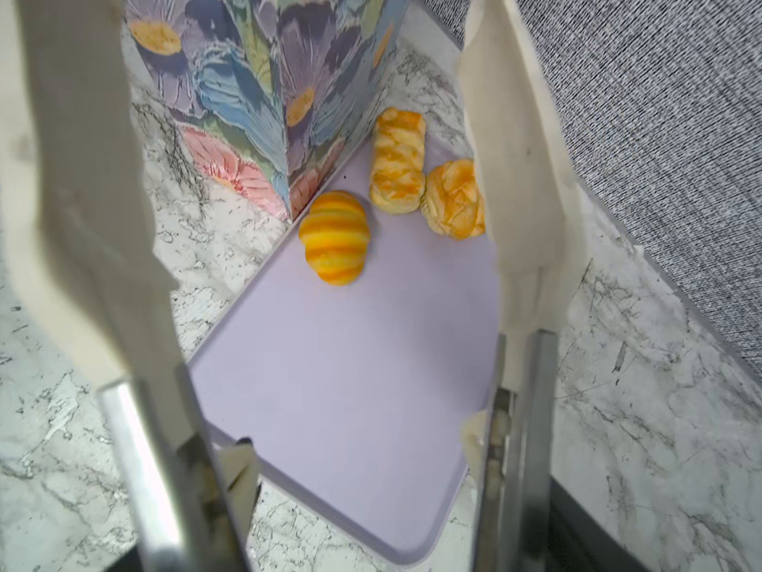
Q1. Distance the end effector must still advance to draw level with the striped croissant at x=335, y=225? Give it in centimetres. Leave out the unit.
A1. 22.3

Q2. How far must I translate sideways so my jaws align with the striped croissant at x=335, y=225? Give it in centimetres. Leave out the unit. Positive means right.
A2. -3.8

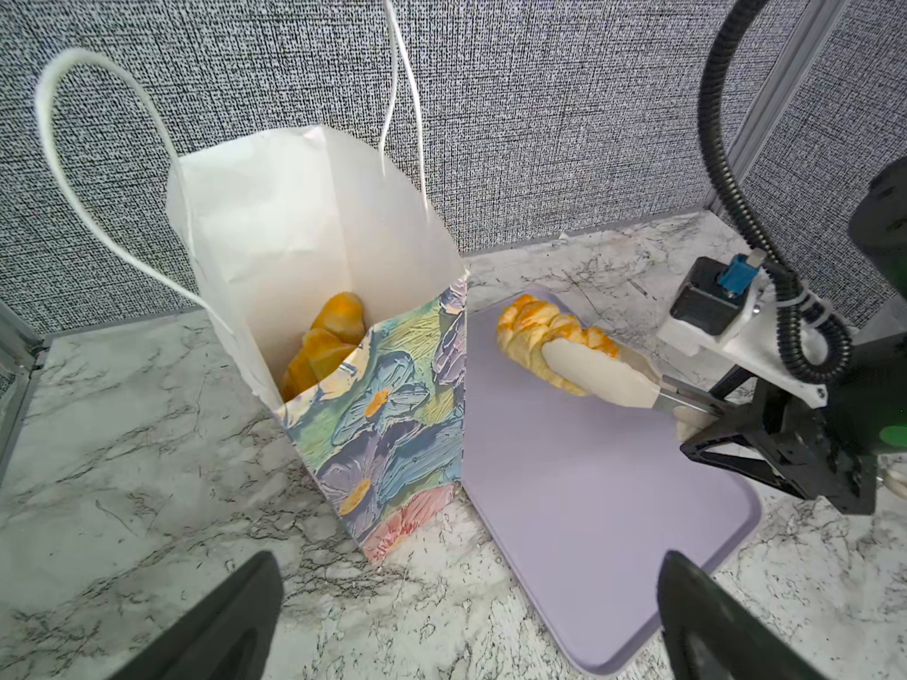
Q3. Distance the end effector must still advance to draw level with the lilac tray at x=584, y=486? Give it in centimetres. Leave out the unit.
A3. 24.5

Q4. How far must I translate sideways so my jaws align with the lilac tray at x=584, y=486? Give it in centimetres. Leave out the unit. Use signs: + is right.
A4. 13.1

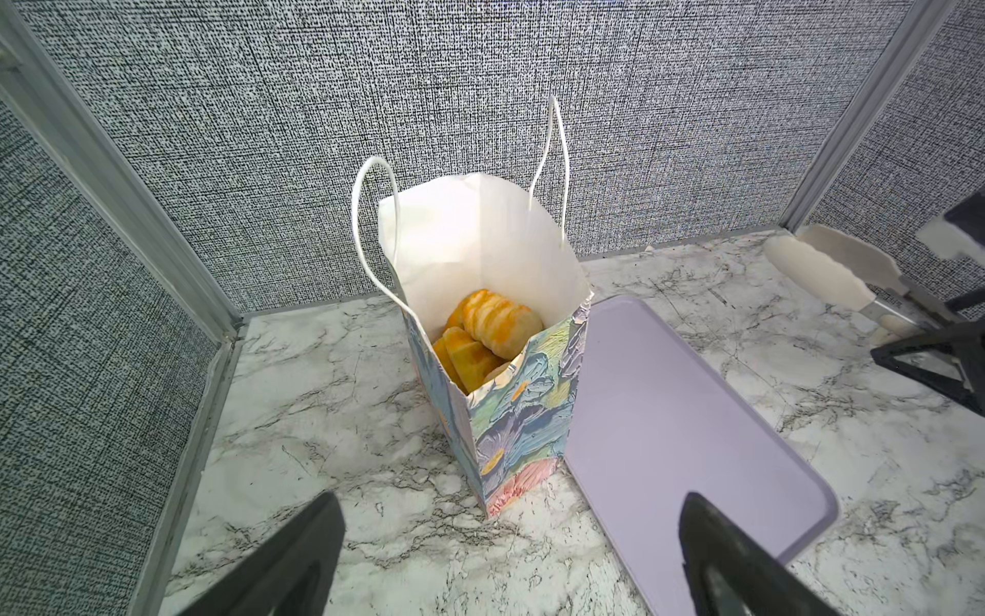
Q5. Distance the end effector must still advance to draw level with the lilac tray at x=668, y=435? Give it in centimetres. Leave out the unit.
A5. 27.5

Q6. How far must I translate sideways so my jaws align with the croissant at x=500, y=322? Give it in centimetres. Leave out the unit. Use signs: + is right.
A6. -0.3

